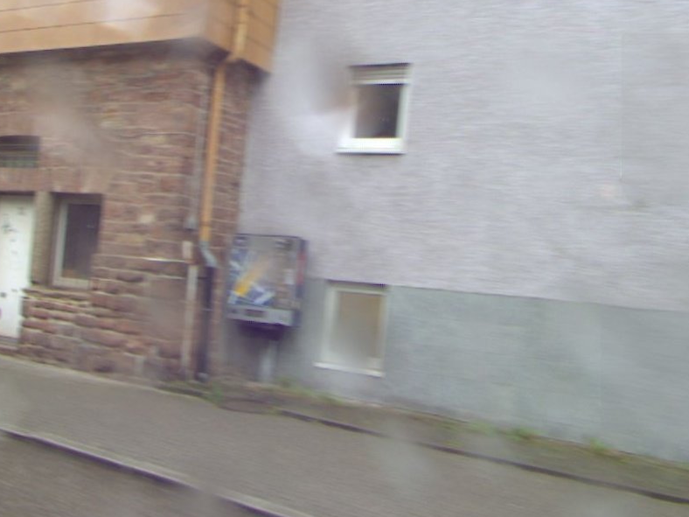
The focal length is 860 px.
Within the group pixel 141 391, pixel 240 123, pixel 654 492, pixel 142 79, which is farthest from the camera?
pixel 240 123

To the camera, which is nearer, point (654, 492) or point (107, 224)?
point (654, 492)

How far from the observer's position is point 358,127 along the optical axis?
474 inches

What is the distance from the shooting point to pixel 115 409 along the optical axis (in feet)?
27.6

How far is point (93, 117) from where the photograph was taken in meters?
10.6

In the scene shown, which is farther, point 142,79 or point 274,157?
point 274,157

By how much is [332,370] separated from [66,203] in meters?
4.04

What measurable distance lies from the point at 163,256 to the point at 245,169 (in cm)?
177

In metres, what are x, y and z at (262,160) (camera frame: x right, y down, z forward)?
(-1.07, -1.21, 11.06)

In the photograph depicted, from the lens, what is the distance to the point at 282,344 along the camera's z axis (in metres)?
10.7

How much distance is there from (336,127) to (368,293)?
6.55 feet

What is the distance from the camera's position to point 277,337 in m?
10.5

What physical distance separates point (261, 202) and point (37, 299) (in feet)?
10.2

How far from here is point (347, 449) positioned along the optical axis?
782 centimetres

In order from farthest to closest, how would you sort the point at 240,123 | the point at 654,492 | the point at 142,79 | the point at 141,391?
the point at 240,123 → the point at 142,79 → the point at 141,391 → the point at 654,492

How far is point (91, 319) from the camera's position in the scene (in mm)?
10280

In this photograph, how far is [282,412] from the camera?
8912 mm

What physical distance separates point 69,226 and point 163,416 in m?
3.76

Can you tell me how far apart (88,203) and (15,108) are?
179cm

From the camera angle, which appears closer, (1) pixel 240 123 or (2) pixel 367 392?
(2) pixel 367 392

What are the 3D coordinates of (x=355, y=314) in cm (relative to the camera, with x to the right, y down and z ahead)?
(11, 65, 1045)

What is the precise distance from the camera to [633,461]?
865cm

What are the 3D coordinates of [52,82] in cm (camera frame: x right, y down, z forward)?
(-380, -220, 1098)
